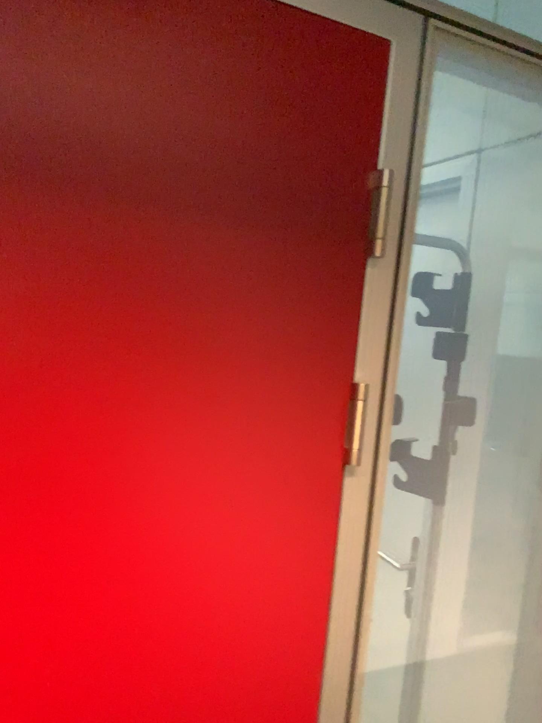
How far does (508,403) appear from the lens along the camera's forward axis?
3.67 feet

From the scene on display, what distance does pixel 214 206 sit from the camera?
0.76 meters

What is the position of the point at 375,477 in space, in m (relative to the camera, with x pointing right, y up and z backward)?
(0.16, -0.19, -0.90)

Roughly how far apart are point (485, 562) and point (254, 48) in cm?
116

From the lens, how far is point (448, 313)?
158cm

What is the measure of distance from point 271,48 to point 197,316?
356mm

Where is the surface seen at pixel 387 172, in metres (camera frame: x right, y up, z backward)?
(0.17, 0.26, -0.86)

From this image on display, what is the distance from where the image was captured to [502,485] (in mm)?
1267

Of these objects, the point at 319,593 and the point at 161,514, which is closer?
the point at 161,514

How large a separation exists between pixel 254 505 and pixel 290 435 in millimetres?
109

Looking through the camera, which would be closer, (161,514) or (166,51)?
(166,51)

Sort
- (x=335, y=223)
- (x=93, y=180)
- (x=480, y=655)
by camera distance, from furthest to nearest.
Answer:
(x=480, y=655), (x=335, y=223), (x=93, y=180)

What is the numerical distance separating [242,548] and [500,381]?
1.91 ft

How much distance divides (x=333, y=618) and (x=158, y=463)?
380mm

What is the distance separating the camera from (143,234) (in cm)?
72

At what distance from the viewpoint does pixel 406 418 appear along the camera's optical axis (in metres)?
1.76

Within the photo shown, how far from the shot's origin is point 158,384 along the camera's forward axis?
75 centimetres

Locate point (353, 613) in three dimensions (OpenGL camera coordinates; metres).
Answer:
(0.13, -0.40, -0.93)

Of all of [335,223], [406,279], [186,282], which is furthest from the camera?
[406,279]

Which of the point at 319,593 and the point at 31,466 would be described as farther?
the point at 319,593

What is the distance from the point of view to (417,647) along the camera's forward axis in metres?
1.32

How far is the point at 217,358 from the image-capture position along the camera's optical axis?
781 mm

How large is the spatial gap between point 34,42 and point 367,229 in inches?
18.6
